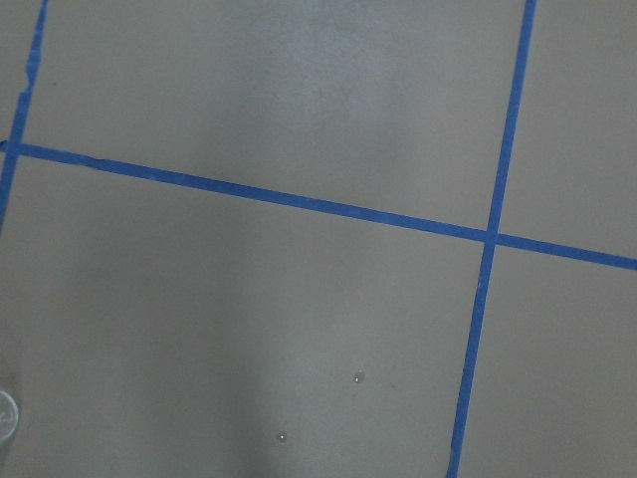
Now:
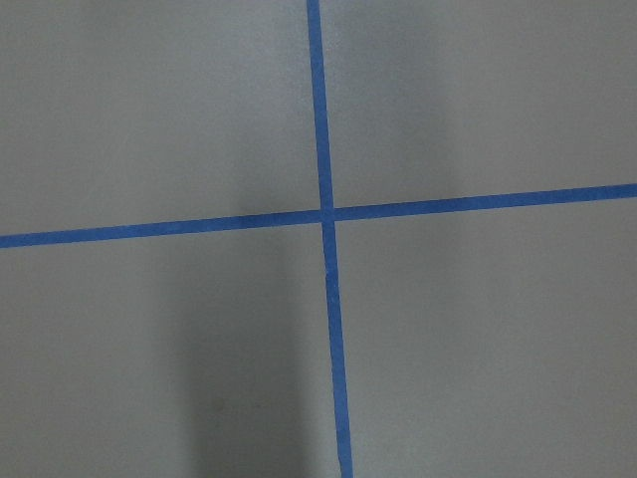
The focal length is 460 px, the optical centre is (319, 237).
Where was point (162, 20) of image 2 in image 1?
[386, 18]
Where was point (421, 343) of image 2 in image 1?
[537, 363]
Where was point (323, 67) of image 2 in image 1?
[516, 107]
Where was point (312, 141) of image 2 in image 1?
[491, 169]
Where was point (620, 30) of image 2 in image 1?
out of view
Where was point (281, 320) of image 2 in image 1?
[427, 316]
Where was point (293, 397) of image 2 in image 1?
[421, 385]
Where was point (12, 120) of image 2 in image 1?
[221, 67]
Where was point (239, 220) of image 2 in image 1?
[412, 220]
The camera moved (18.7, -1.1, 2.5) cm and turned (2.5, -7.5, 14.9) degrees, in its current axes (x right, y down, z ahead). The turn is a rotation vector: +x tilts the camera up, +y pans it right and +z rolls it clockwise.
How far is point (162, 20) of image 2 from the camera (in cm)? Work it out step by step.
Same point in image 1: (386, 18)
Lens distortion: small
Corrected for the turn = (386, 18) rotated by (-2.5, 7.5, -14.9) degrees = (390, 20)
Parallax in x = 390 - 162 = 228 px
Pixels from centre = 390 - 319 = 71 px
Depth = (focal length * move right - pixels from centre * move ahead) / parallax = (460 * 18.7 - 71 * 2.5) / 228 = (8602 - 177.5) / 228 = 8424.5 / 228 = 36.9 cm
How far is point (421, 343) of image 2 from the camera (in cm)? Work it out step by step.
Same point in image 1: (537, 363)
Lens distortion: small
Corrected for the turn = (537, 363) rotated by (-2.5, 7.5, -14.9) degrees = (650, 321)
Parallax in x = 650 - 421 = 229 px
Pixels from centre = 650 - 319 = 331 px
Depth = (focal length * move right - pixels from centre * move ahead) / parallax = (460 * 18.7 - 331 * 2.5) / 229 = (8602 - 827.5) / 229 = 7774.5 / 229 = 33.9 cm
